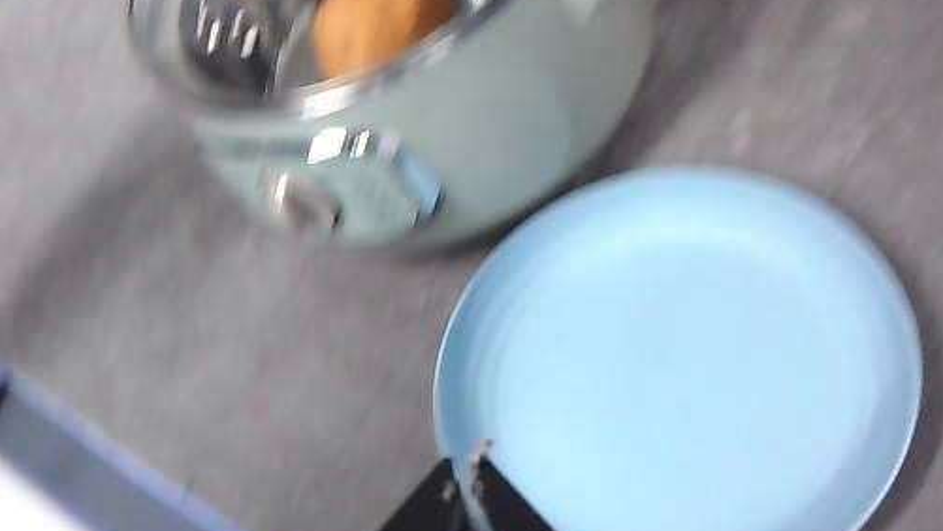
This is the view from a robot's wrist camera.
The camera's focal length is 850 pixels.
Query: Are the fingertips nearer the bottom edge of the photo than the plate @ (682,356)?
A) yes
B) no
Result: A
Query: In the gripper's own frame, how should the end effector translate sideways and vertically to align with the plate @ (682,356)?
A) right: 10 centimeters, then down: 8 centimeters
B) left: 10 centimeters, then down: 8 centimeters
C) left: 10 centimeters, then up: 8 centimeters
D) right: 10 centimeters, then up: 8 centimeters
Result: A
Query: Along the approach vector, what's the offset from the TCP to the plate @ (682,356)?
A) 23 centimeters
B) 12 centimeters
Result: A
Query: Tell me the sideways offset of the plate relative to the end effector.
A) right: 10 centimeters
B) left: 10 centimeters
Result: A
